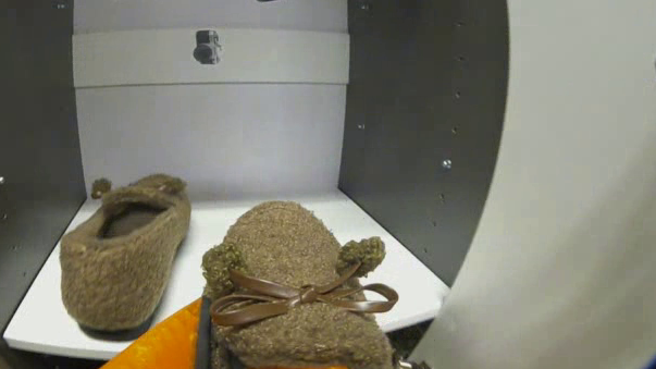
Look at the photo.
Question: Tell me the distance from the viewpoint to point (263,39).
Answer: 38.7 cm

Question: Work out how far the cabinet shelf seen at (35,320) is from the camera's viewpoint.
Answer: 17.1 cm

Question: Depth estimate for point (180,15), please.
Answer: 33.8 cm

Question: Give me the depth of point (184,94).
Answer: 37.4 cm

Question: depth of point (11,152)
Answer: 18.0 cm

